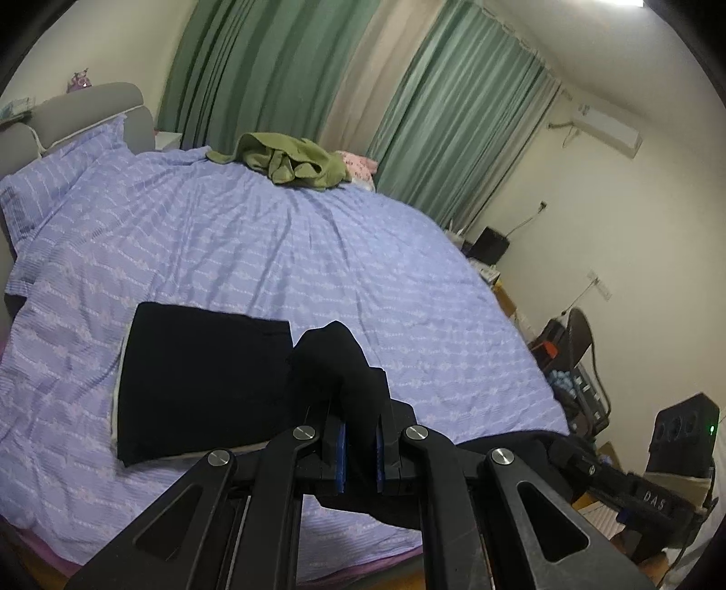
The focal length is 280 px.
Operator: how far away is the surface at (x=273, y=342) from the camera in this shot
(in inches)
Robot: 19.6 in.
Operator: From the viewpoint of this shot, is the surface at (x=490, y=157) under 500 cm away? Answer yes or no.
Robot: Yes.
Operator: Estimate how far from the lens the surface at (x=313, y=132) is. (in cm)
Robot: 191.9 cm.
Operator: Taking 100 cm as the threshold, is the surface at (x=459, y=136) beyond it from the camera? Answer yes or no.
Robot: Yes.
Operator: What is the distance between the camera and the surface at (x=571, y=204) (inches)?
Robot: 82.2 in.
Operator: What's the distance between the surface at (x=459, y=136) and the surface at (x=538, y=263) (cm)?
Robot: 151.5 cm.
